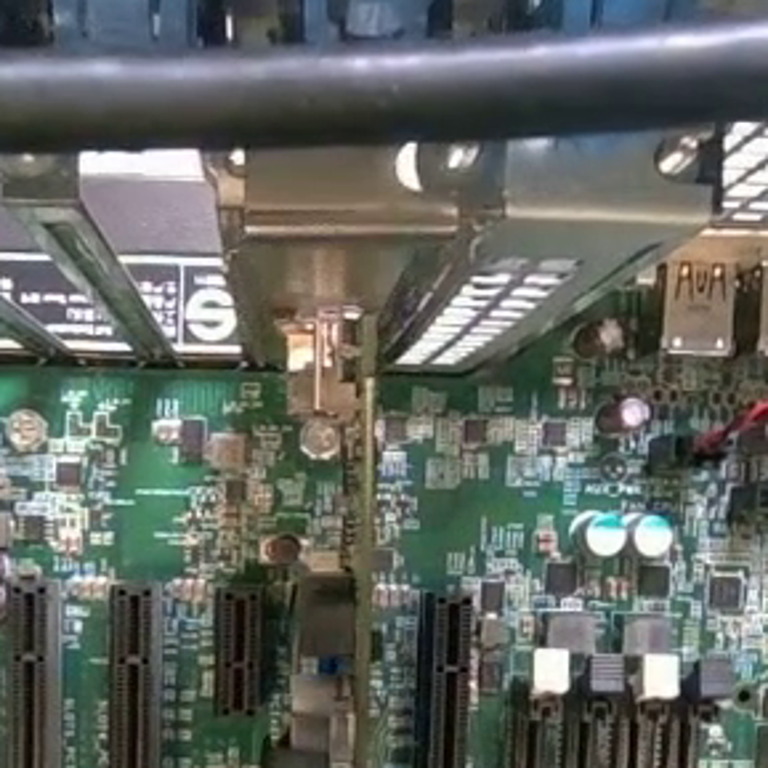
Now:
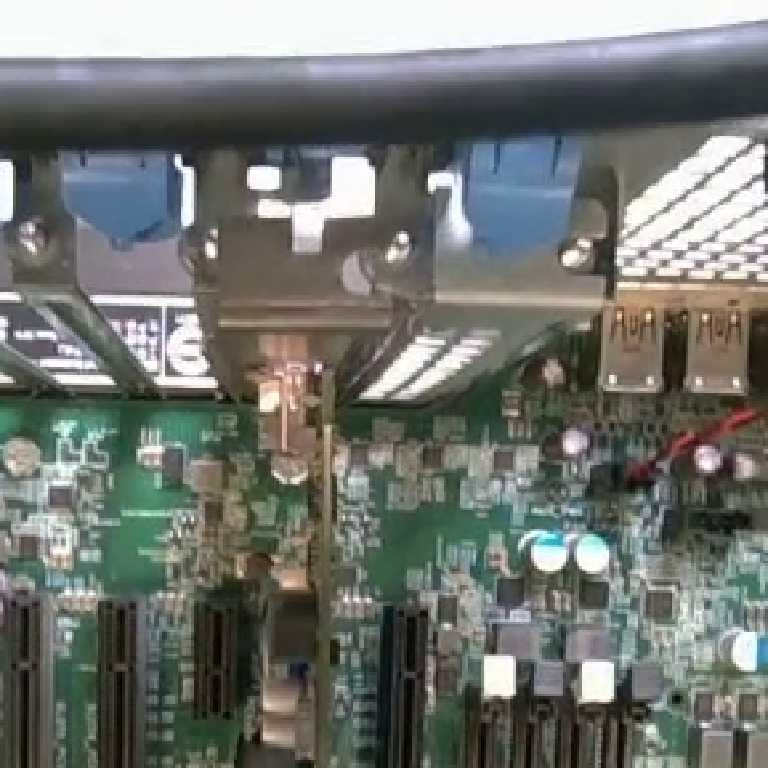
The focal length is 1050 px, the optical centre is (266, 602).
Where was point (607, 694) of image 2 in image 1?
[671, 690]
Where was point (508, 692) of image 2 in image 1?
[561, 688]
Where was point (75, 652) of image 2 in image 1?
[85, 643]
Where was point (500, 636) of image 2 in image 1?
[551, 626]
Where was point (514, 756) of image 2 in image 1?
[565, 758]
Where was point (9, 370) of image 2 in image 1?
[13, 333]
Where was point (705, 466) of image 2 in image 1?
out of view
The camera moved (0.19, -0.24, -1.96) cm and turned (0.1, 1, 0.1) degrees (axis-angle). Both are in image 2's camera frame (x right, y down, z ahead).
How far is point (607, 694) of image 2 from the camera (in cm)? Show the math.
In image 1: (671, 690)
Lens distortion: small
Without the rotation = (671, 690) rotated by (-0.1, -1, -0.1) degrees = (650, 691)
Parallax in x = 650 - 607 = 43 px
Pixels from centre = 650 - 266 = 384 px
Depth = (focal length * move right - pixels from centre * move ahead) / parallax = (1050 * 0.19 - 384 * (-1.96)) / 43 = (199.5 - (-752.64)) / 43 = 952.14 / 43 = 22.1 cm
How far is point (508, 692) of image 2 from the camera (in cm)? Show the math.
In image 1: (561, 688)
Lens distortion: small
Without the rotation = (561, 688) rotated by (-0.1, -1, -0.1) degrees = (542, 689)
Parallax in x = 542 - 508 = 34 px
Pixels from centre = 542 - 266 = 276 px
Depth = (focal length * move right - pixels from centre * move ahead) / parallax = (1050 * 0.19 - 276 * (-1.96)) / 34 = (199.5 - (-540.96)) / 34 = 740.46 / 34 = 21.8 cm
